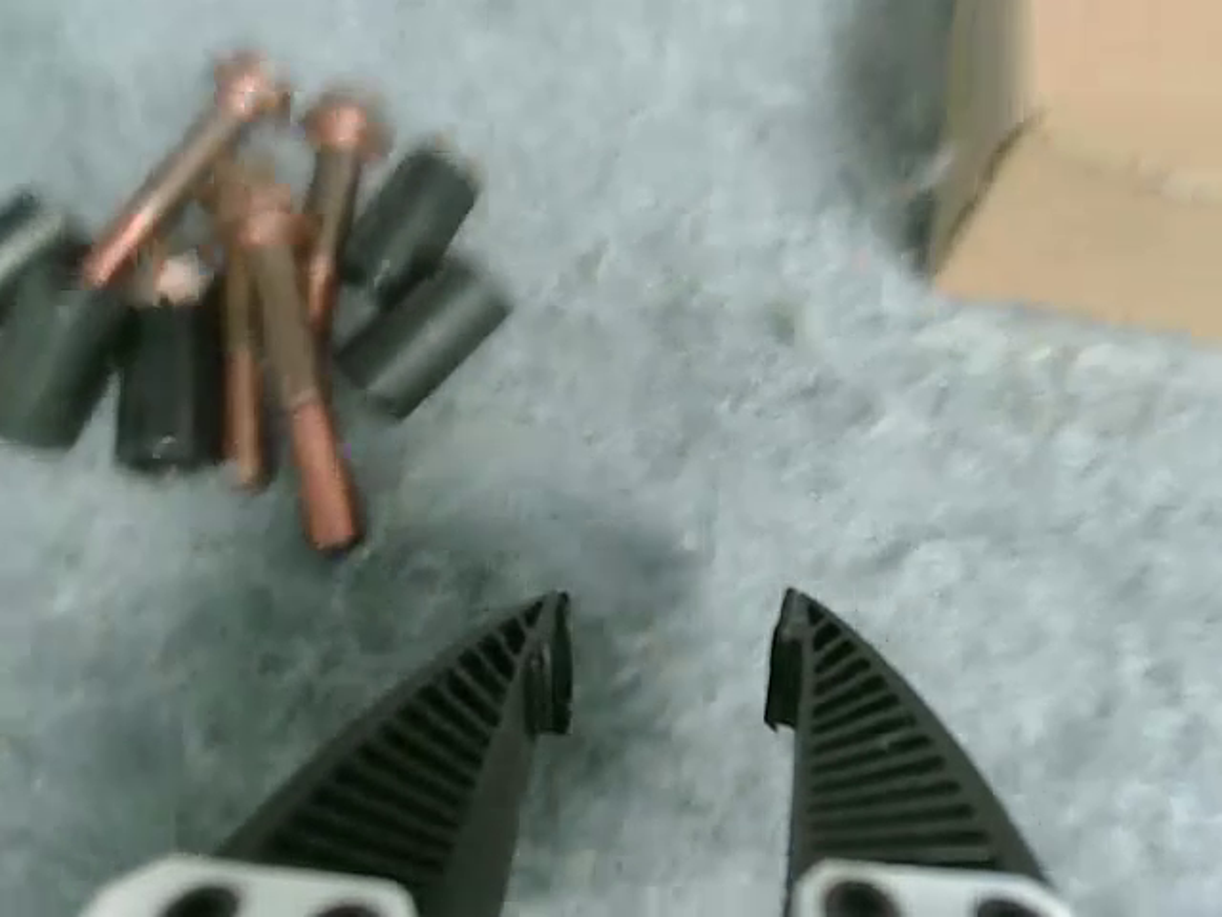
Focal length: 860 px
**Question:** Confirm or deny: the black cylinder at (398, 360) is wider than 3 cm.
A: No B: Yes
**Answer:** A

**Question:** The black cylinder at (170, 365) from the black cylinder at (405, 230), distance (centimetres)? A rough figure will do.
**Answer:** 5 cm

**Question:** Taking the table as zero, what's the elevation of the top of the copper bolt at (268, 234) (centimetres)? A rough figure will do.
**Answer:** 2 cm

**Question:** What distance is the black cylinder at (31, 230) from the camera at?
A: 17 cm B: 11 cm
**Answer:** A

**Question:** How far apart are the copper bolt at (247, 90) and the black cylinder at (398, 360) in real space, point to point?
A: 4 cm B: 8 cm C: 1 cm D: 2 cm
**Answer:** B

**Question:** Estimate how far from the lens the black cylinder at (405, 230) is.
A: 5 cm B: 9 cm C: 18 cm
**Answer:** C

